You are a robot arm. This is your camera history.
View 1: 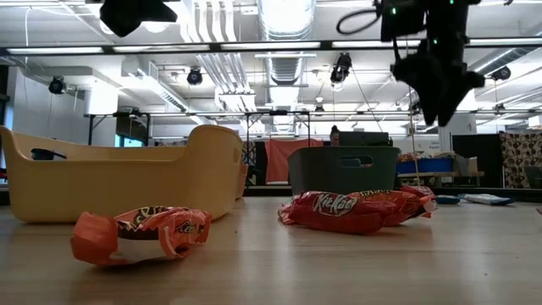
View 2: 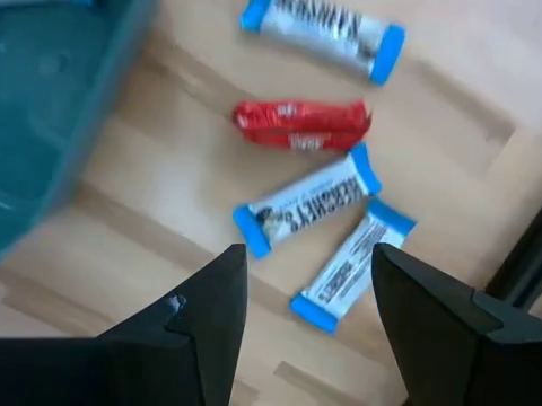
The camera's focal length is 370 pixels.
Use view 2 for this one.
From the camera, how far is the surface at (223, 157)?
23.0 centimetres

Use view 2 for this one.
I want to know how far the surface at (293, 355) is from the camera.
25.5 centimetres

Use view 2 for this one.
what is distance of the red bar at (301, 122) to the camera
21.0 centimetres

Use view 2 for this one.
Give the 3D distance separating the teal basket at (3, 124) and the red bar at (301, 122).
18.0 centimetres

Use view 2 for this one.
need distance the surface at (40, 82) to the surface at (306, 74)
15.8 centimetres

